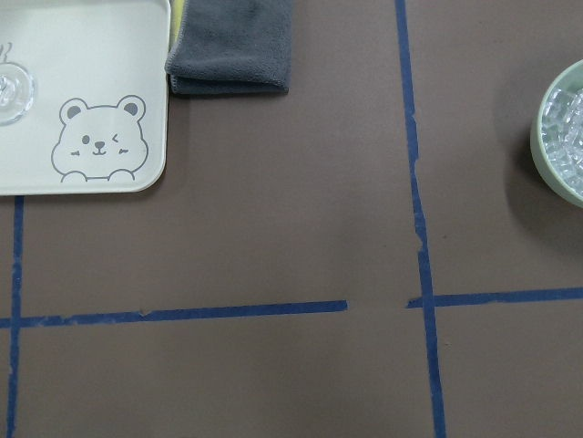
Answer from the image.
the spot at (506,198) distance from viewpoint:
15.2 in
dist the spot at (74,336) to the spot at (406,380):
12.3 in
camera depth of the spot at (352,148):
16.0 in
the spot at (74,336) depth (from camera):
15.9 in
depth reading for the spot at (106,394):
15.5 in
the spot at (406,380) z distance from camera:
14.6 in
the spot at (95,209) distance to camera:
16.6 in
